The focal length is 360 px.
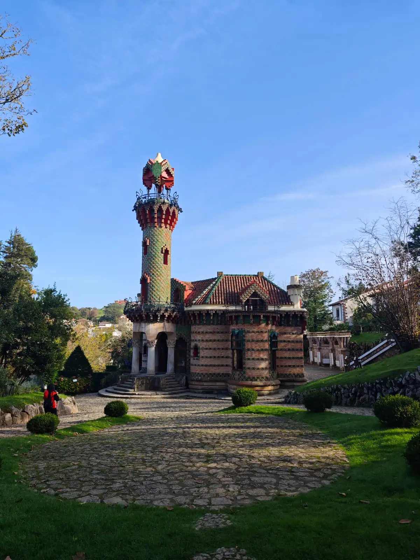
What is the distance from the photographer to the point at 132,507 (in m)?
6.51

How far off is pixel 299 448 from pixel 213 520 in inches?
223

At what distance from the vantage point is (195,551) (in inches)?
193

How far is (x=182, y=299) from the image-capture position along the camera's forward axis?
3456 centimetres

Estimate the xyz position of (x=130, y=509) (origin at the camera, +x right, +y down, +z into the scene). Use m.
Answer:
(-1.41, 4.05, 6.41)

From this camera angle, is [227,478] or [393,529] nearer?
[393,529]

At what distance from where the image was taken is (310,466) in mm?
8844

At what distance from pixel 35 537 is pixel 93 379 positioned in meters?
31.4

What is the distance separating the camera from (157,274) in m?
33.6

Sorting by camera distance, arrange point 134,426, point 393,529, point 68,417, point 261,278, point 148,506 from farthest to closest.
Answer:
point 261,278
point 68,417
point 134,426
point 148,506
point 393,529

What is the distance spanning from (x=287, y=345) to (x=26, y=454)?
24.4m

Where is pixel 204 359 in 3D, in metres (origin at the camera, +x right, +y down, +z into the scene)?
(-0.50, 6.89, 31.33)

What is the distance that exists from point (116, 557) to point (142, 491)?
267 centimetres

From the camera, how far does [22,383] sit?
76.1 feet

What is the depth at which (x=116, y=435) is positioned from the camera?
1369 centimetres

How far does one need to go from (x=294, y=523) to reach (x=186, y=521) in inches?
67.2

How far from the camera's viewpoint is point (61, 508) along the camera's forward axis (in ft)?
20.8

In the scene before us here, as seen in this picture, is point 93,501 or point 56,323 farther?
point 56,323

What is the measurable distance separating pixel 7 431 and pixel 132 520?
12430 millimetres

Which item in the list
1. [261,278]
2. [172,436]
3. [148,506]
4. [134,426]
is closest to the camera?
[148,506]

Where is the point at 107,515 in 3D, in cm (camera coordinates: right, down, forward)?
(-170, 390, 602)

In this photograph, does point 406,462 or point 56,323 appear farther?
point 56,323

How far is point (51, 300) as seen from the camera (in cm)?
2770
